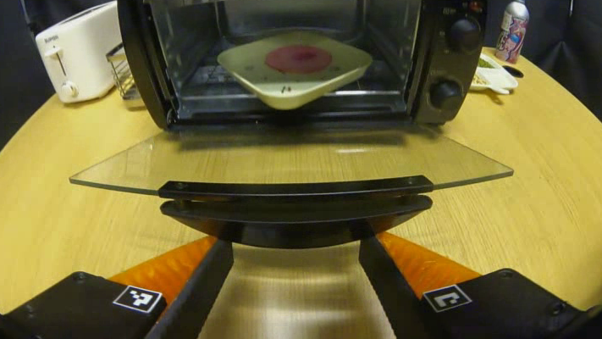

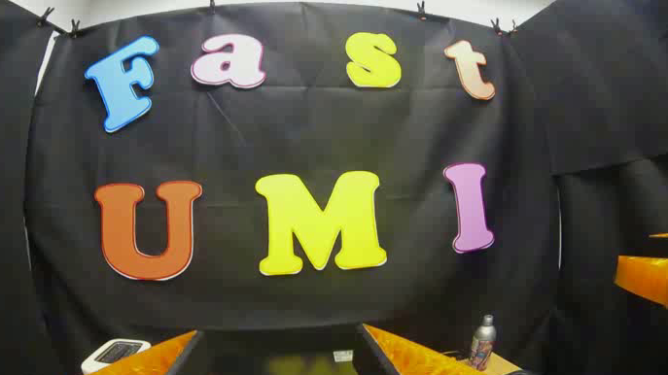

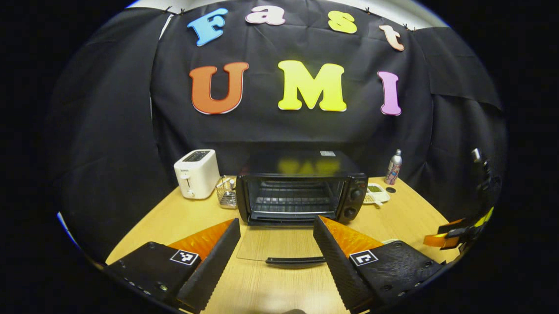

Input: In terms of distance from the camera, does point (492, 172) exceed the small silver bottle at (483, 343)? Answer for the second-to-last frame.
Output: Yes.
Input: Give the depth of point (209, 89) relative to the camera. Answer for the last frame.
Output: Around 621 millimetres.
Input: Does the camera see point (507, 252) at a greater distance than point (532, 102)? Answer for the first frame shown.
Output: No.
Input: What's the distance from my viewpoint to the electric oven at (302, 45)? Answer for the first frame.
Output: Around 285 millimetres.
